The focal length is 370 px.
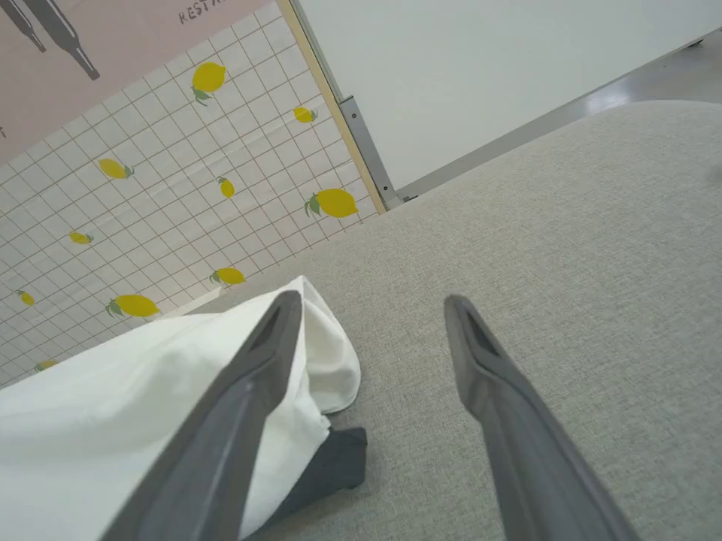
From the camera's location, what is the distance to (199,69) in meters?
0.701

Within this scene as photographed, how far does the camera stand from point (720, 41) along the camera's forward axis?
3.307 ft

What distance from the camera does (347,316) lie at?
28.2 cm

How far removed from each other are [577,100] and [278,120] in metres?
0.858

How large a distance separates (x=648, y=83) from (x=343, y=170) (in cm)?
91.2

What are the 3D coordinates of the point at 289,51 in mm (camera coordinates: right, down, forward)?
(-138, -426, 710)

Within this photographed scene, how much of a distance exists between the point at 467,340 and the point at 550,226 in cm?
21.2

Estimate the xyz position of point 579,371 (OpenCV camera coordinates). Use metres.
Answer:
(0.104, 0.048, 0.177)

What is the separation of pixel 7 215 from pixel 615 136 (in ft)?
3.612

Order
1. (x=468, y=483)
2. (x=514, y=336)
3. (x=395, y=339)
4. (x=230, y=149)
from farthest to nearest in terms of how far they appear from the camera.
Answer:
(x=230, y=149)
(x=395, y=339)
(x=514, y=336)
(x=468, y=483)

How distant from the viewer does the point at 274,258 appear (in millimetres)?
936

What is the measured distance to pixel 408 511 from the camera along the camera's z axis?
162 millimetres

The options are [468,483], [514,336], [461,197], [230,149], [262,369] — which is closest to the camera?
[262,369]

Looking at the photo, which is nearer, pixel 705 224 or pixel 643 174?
pixel 705 224

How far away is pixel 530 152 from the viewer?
37.9 cm

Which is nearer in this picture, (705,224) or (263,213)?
(705,224)

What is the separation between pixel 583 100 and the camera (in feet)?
3.509

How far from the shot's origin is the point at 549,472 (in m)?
0.062

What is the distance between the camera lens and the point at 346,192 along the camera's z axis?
0.879 meters

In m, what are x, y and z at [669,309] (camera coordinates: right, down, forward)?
(0.153, 0.020, 0.181)

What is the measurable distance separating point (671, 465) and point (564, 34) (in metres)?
1.141

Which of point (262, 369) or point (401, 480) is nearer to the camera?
point (262, 369)

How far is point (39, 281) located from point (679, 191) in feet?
3.866
